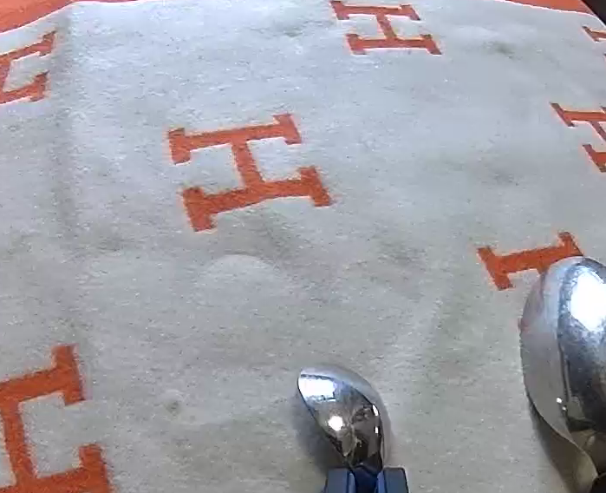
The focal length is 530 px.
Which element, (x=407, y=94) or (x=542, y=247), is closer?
(x=542, y=247)

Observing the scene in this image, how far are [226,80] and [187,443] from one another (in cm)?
13.7

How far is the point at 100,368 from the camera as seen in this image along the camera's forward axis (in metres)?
0.132

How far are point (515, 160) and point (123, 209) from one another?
0.149 meters

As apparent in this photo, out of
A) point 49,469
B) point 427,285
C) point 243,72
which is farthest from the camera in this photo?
point 243,72

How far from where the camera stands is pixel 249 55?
21.2 centimetres

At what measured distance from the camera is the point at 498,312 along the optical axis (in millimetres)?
160

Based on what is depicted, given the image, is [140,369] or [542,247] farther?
[542,247]

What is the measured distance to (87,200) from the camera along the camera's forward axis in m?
0.161

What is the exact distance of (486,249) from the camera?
17.4 centimetres

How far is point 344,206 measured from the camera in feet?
0.571

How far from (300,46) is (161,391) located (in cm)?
15.7

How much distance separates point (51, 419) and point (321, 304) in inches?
3.21

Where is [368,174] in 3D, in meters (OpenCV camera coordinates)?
(0.022, -0.025, 0.184)

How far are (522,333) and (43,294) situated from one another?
0.144 m

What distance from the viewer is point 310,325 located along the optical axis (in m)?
0.148

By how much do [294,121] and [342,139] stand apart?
19 millimetres

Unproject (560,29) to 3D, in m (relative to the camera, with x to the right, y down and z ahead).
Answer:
(0.154, -0.144, 0.287)

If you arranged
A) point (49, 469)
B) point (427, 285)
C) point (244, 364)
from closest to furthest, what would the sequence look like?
point (49, 469) < point (244, 364) < point (427, 285)

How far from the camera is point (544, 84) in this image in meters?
0.243

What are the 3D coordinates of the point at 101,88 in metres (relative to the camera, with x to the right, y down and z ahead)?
(-0.078, -0.064, 0.191)

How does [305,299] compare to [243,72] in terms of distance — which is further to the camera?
[243,72]

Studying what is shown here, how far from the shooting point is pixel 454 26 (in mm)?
257
